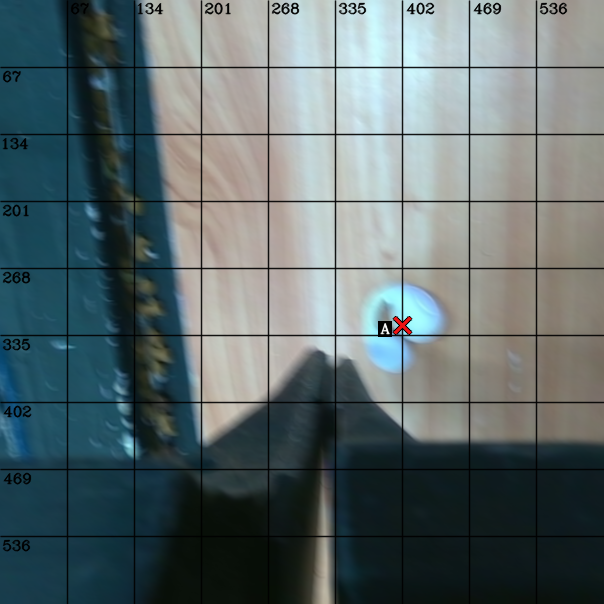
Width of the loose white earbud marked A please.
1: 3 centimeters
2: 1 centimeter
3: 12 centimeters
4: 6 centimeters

1

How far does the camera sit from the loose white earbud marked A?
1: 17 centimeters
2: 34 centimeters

1

